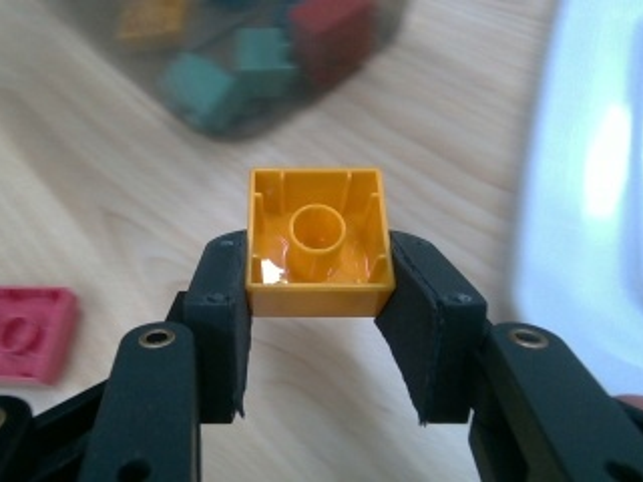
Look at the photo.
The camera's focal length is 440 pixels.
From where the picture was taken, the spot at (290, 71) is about 185 mm away.
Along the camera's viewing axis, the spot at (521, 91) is 200 mm out.
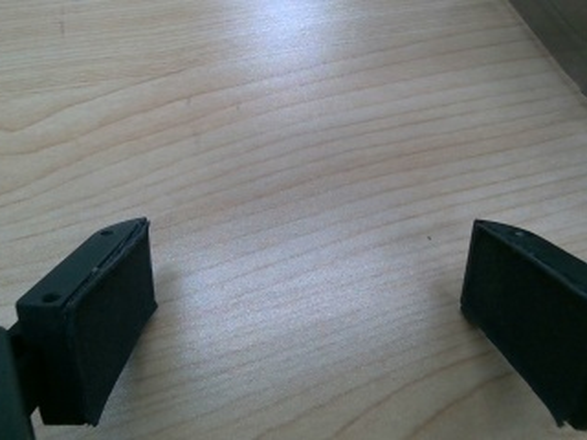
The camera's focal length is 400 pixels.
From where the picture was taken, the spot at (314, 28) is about 153 mm away.
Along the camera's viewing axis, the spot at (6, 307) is 97 mm out.
